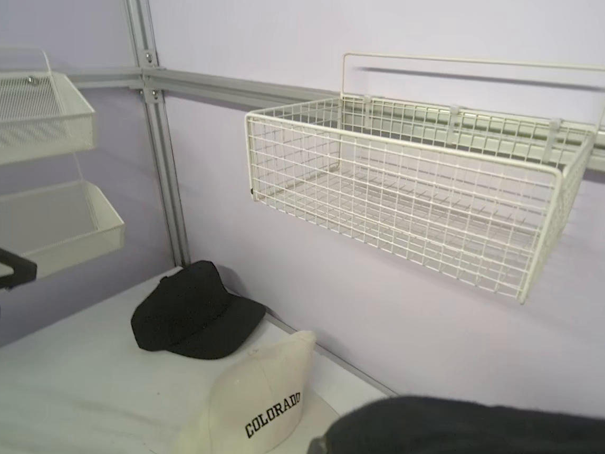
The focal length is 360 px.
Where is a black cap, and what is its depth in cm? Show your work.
Position in the image: (192, 319)
Edge pixels: (155, 288), (232, 352)
Apparent span = √((232 − 155)² + (352 − 288)²) = 100 px
Physical span ≈ 17.5 cm
Distance from the camera = focal length × physical span / apparent span = 360 × 17.5 / 100 = 63.0 cm
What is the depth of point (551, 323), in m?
0.39
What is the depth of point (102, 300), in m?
0.78
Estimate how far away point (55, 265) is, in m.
0.56
